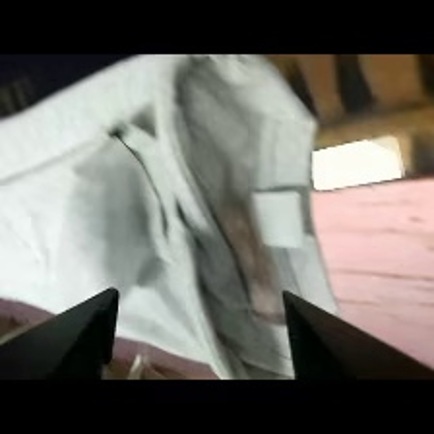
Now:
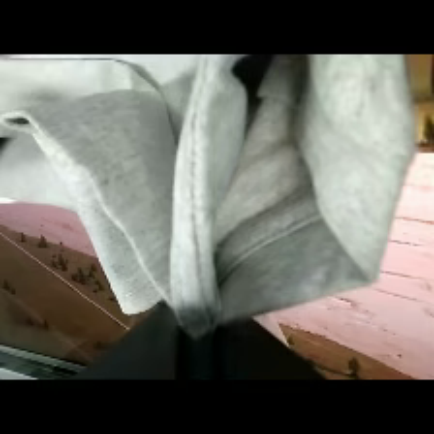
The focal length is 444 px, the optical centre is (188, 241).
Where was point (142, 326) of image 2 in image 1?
on the gripper
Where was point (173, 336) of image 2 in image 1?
on the gripper
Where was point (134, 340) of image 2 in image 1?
on the gripper
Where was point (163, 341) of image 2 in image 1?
on the gripper
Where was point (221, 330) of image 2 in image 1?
on the gripper
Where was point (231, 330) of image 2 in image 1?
on the gripper
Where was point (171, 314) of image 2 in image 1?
on the gripper
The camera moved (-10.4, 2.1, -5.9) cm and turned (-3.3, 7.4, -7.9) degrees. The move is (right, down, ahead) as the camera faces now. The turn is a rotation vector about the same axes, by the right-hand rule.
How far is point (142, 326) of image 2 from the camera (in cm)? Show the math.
Same point in image 1: it moves with the camera, so can't triangulate
Depth: about 12.9 cm
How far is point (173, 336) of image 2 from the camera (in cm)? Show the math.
Same point in image 1: it moves with the camera, so can't triangulate
Depth: about 12.3 cm
